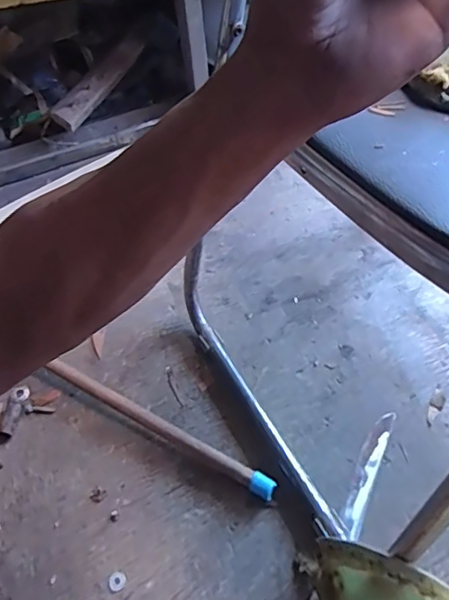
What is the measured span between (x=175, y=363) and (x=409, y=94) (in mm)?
494

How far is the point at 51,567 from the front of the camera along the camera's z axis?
64.4 centimetres

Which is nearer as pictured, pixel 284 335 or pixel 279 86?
pixel 279 86

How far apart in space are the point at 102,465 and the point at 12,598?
154mm

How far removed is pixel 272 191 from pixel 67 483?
0.571 metres

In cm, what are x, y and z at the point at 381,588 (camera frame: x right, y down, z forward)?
(14.2, 25.1, 54.1)

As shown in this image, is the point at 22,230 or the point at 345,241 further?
the point at 345,241

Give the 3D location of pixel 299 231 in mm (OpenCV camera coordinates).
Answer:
(128, -125, 896)

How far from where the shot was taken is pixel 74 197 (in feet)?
0.946

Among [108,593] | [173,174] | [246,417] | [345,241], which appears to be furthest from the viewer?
[345,241]

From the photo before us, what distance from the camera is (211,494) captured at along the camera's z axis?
26.50 inches

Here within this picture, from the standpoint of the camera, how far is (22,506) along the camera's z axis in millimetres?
683

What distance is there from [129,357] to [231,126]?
1.885 ft

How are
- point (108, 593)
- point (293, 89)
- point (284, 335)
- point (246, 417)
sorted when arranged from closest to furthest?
point (293, 89) → point (108, 593) → point (246, 417) → point (284, 335)

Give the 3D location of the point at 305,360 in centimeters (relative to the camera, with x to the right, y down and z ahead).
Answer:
(11.0, 7.3, 76.0)

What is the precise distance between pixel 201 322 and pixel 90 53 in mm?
642

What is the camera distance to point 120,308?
1.026 ft

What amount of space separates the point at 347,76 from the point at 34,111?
0.937 meters

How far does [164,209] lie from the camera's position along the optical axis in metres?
0.270

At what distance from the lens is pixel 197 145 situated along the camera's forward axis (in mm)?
254

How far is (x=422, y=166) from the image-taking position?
34.8 centimetres

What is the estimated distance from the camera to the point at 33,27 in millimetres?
937

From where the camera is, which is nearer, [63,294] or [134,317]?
[63,294]
